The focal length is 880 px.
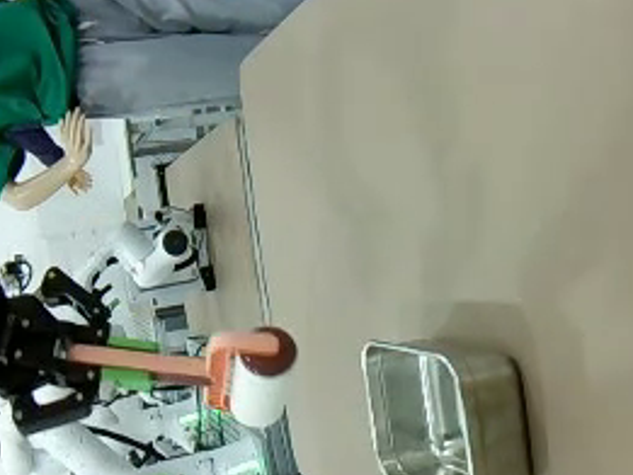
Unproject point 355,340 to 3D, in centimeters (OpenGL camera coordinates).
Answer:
(4.0, -10.9, -92.7)

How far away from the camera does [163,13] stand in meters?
1.97

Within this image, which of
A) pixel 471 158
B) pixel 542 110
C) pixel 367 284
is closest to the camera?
pixel 542 110

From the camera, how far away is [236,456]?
2205 mm

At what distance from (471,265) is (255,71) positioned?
58.1 cm

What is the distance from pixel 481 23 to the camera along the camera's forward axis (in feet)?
1.99

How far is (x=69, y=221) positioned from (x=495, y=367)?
3.95 m

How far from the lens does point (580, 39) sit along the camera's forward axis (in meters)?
0.50

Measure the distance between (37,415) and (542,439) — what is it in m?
0.38

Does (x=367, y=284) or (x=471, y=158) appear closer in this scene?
(x=471, y=158)

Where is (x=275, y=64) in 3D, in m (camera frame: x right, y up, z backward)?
(-0.054, 0.213, -1.077)

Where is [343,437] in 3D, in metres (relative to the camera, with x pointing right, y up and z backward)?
(0.028, -0.231, -1.006)

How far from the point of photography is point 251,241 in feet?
7.40

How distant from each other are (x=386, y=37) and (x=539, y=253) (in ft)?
0.92

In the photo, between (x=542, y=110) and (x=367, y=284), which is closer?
(x=542, y=110)

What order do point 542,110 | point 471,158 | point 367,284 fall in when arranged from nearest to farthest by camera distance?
point 542,110 < point 471,158 < point 367,284

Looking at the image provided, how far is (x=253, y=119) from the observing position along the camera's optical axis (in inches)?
46.65

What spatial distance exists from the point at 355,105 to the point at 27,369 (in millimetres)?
401

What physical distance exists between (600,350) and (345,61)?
0.44 m

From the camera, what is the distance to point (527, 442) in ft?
2.00

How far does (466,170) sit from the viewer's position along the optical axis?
2.142 ft

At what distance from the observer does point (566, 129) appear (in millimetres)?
526
